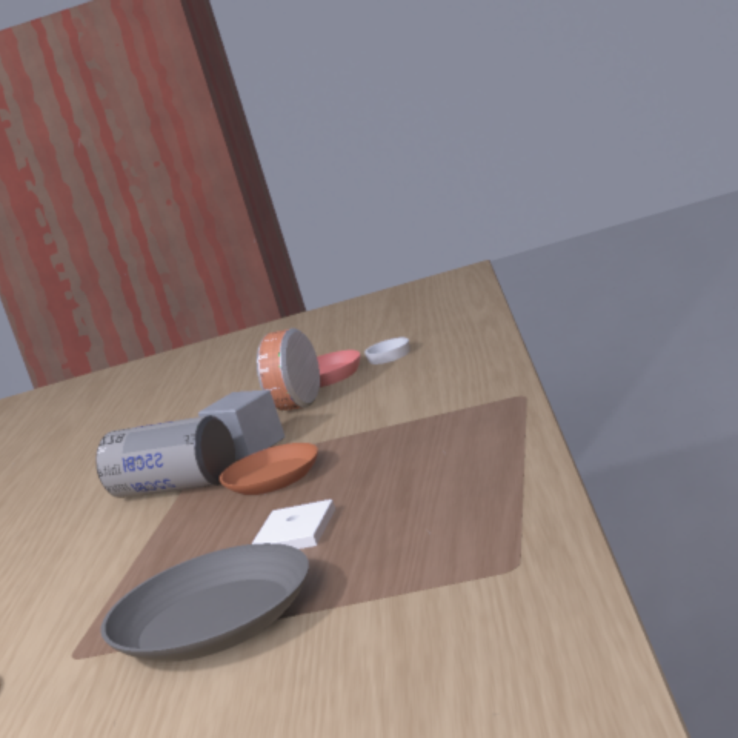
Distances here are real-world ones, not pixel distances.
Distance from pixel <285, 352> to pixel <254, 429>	11 cm
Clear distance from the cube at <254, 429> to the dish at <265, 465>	3 cm
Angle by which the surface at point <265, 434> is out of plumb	0°
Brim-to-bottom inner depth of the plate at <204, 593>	2 cm
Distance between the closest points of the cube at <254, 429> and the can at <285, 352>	4 cm
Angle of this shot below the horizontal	15°
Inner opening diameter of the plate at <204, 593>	15 cm
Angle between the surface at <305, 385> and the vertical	0°
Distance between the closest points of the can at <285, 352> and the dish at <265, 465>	13 cm
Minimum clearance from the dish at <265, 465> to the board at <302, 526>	6 cm
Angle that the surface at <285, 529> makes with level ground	2°
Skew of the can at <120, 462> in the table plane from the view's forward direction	63°
